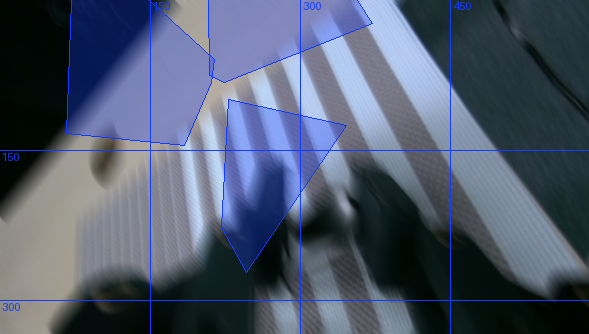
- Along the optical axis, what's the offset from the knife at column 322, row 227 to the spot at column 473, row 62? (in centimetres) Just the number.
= 62.3
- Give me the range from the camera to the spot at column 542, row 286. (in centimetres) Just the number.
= 8.5
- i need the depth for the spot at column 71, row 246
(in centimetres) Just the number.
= 27.4
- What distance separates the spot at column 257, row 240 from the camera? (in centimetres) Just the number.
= 7.6
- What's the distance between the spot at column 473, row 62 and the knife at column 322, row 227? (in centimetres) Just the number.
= 80.0
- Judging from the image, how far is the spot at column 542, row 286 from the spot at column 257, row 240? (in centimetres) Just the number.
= 8.1
